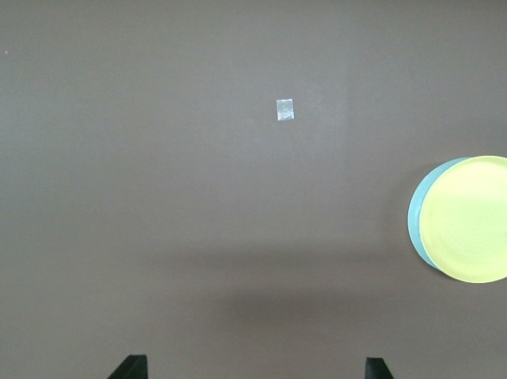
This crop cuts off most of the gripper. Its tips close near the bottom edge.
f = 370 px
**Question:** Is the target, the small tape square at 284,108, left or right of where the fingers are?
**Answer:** Right.

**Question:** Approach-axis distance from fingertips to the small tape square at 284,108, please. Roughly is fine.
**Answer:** ~39 cm.

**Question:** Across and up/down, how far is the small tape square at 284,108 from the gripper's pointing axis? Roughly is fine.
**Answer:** 2 cm to the right, then 20 cm up.

